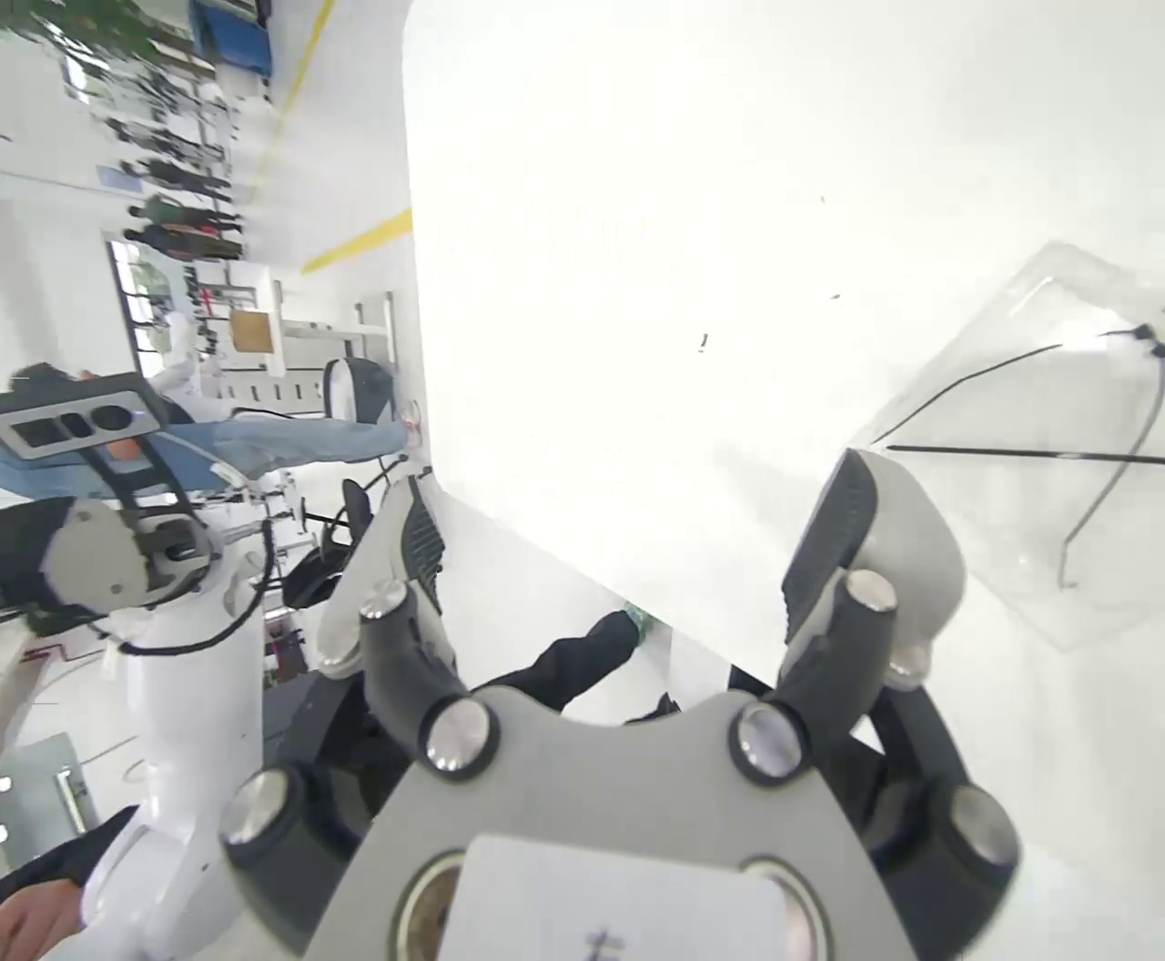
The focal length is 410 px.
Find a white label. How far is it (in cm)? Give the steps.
Pixel: (528, 902)
Endpoints: (455, 898), (782, 898)
Apparent span = 782 - 455 = 327 px
Physical span ≈ 3.5 cm
Depth = focal length · physical span / apparent span = 410 · 3.5 / 327 = 4.4 cm
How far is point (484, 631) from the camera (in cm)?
233.0
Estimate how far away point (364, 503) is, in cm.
243.8
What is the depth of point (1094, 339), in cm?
14.2
